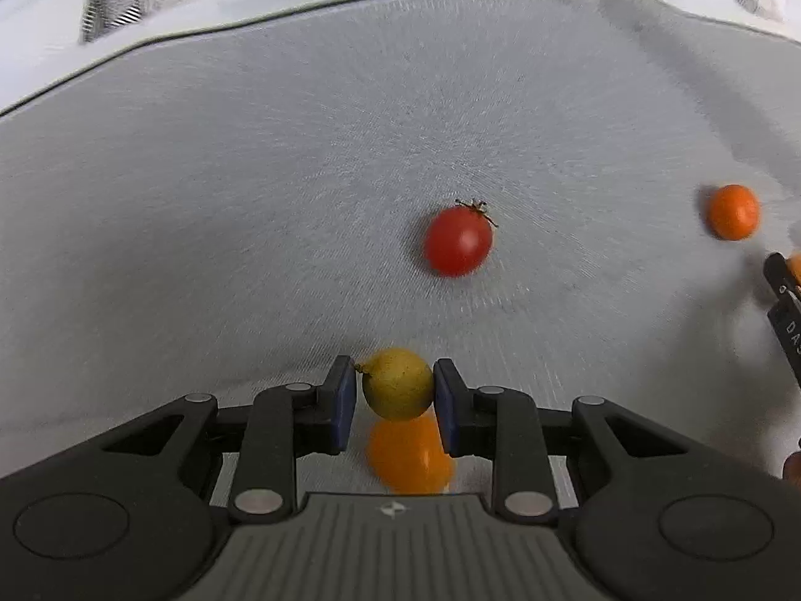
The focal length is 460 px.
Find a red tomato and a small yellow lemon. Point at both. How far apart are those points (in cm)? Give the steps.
Red tomato: at (457, 240), depth ≈ 19.7 cm
Small yellow lemon: at (397, 383), depth ≈ 12.9 cm
Difference across the image ≈ 5.1 cm
Depth difference = 19.7 − 12.9 = 6.8 cm
Total distance = √(difference across the image² + depth difference²) = √(5.1² + 6.8²) = 8.5 cm
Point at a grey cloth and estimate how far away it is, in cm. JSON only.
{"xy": [224, 189], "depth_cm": 21.0}
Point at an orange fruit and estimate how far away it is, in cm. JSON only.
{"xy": [408, 453], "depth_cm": 16.6}
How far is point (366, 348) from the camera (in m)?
0.197
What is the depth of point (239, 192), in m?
0.210
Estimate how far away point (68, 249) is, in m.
0.191
